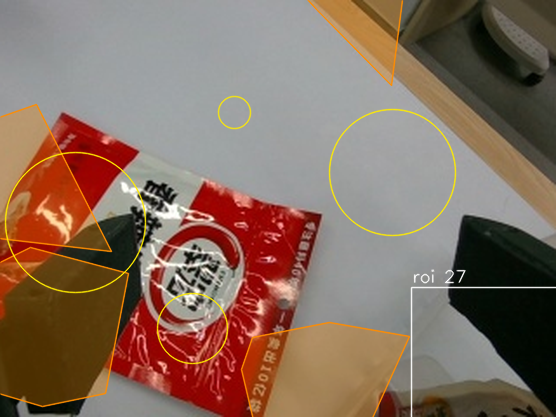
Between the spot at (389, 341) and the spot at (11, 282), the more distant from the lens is the spot at (389, 341).
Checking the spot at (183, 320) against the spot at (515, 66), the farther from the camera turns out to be the spot at (515, 66).
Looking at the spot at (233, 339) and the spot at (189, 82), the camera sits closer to the spot at (233, 339).
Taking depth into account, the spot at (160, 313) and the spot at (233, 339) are 2 inches apart.
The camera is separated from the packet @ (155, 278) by 10 inches.
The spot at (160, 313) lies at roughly 10 inches from the camera.
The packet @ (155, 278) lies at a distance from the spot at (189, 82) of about 8 inches.
